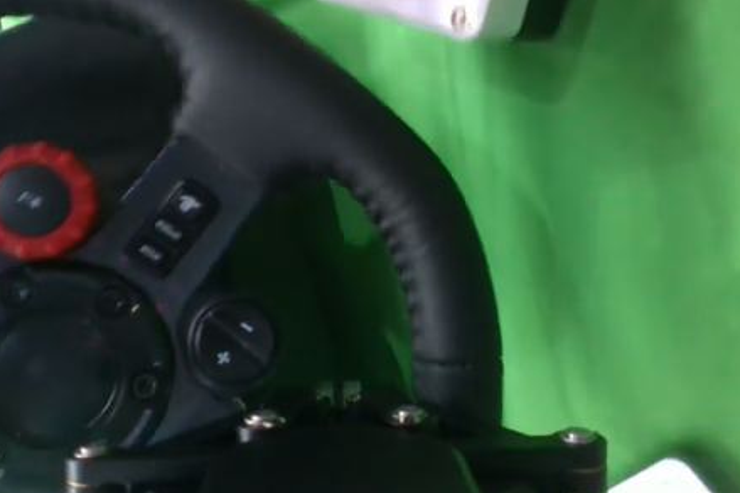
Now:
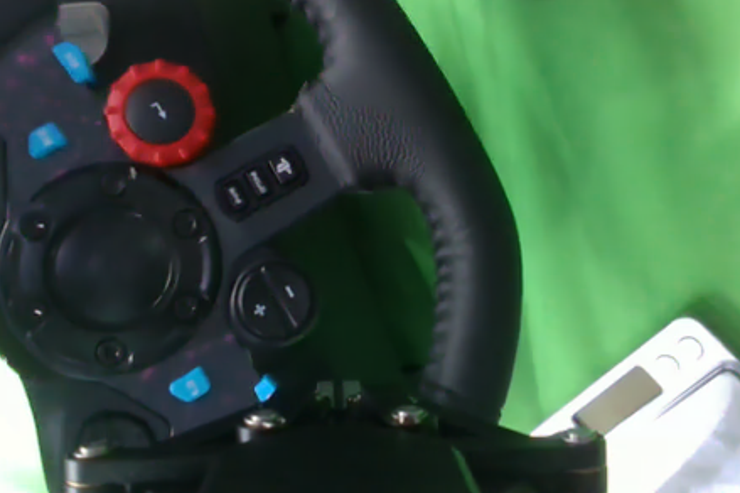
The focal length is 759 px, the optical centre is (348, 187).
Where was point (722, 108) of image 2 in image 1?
[731, 247]
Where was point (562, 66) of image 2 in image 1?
[564, 176]
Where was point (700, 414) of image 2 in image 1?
out of view
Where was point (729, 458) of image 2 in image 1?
out of view
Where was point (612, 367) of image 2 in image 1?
out of view
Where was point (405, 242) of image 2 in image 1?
[385, 332]
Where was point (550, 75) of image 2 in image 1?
[551, 183]
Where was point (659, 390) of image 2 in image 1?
out of view
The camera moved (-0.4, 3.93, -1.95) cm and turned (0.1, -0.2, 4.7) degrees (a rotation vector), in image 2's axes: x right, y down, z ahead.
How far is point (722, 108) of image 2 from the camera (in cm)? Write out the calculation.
Same point in image 1: (731, 247)
Lens distortion: small
Corrected for the turn = (731, 247) rotated by (-0.1, 0.2, -4.7) degrees = (738, 217)
Parallax in y = 217 - 108 = 109 px
Pixels from centre = 217 - 187 = 30 px
Depth = (focal length * move down - pixels from centre * move ahead) / parallax = (759 * 3.93 - 30 * (-1.95)) / 109 = (2982.87 - (-58.5)) / 109 = 3041.37 / 109 = 27.9 cm
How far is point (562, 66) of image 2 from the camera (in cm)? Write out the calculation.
Same point in image 1: (564, 176)
Lens distortion: small
Corrected for the turn = (564, 176) rotated by (-0.1, 0.2, -4.7) degrees = (565, 160)
Parallax in y = 160 - 66 = 94 px
Pixels from centre = 160 - 187 = -27 px
Depth = (focal length * move down - pixels from centre * move ahead) / parallax = (759 * 3.93 - (-27) * (-1.95)) / 94 = (2982.87 - 52.65) / 94 = 2930.22 / 94 = 31.2 cm
